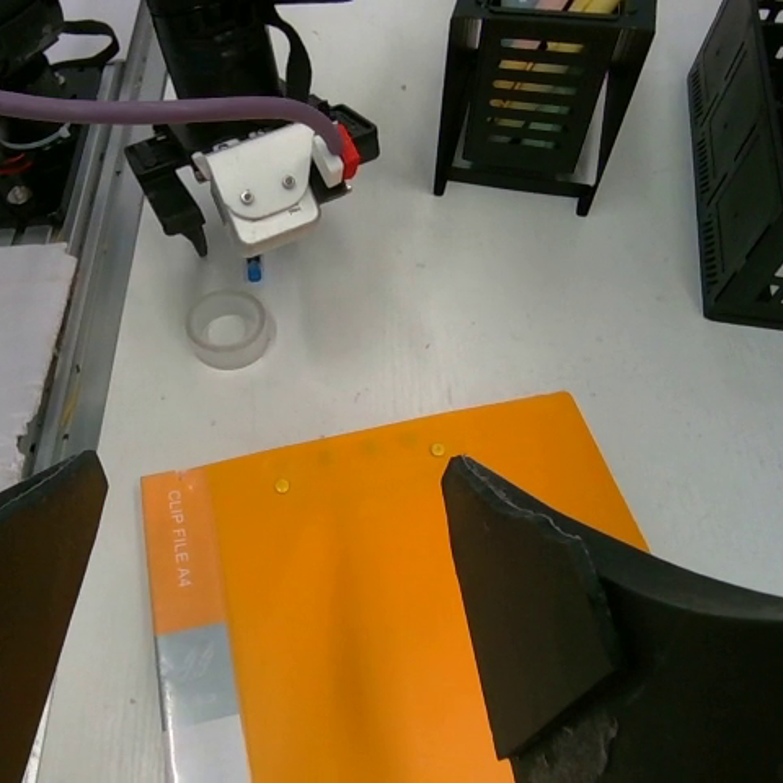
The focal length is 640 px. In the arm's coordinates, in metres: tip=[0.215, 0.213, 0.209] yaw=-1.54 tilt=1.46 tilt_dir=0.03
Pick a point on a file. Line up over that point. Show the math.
File: at (397, 604)
Spot straight below the gripper: (307, 644)
Gap right in the picture ≈ 0.044 m
Gap up in the picture ≈ 0.019 m
Picture right, in the arm's axes = (cos(yaw), sin(yaw)) = (cos(-1.54), sin(-1.54)) = (0.031, -1.000)
Picture up, in the arm's axes = (-sin(yaw), cos(yaw)) = (1.000, 0.031)
Move = gap right × picture right + gap up × picture up = 0.044 × (0.031, -1.000) + 0.019 × (1.000, 0.031) = (0.020, -0.043) m
New position = tip + move = (0.215, 0.213) + (0.020, -0.043) = (0.235, 0.170) m
Distance to move = √(0.020² + (-0.043)²) = 0.047 m
Lined up to begin with (within 0.02 m)? 0.047 ≥ 0.02, so no
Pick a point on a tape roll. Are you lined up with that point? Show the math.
Tape roll: at (230, 349)
Spot straight below the gripper: (307, 644)
Gap right in the picture ≈ -0.046 m
Gap up in the picture ≈ 0.170 m
Picture right, in the arm's axes = (cos(yaw), sin(yaw)) = (cos(-1.54), sin(-1.54)) = (0.031, -1.000)
Picture up, in the arm's axes = (-sin(yaw), cos(yaw)) = (1.000, 0.031)
Move = gap right × picture right + gap up × picture up = -0.046 × (0.031, -1.000) + 0.170 × (1.000, 0.031) = (0.169, 0.051) m
New position = tip + move = (0.215, 0.213) + (0.169, 0.051) = (0.384, 0.264) m
Distance to move = √(0.169² + 0.051²) = 0.177 m
Lined up (within 0.02 m)? 0.177 ≥ 0.02, so no
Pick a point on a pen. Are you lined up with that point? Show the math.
Pen: at (255, 271)
Spot straight below the gripper: (307, 644)
Gap right in the picture ≈ -0.035 m
Gap up in the picture ≈ 0.243 m
Picture right, in the arm's axes = (cos(yaw), sin(yaw)) = (cos(-1.54), sin(-1.54)) = (0.031, -1.000)
Picture up, in the arm's axes = (-sin(yaw), cos(yaw)) = (1.000, 0.031)
Move = gap right × picture right + gap up × picture up = -0.035 × (0.031, -1.000) + 0.243 × (1.000, 0.031) = (0.242, 0.043) m
New position = tip + move = (0.215, 0.213) + (0.242, 0.043) = (0.457, 0.256) m
Distance to move = √(0.242² + 0.043²) = 0.246 m
Lined up (within 0.02 m)? 0.246 ≥ 0.02, so no
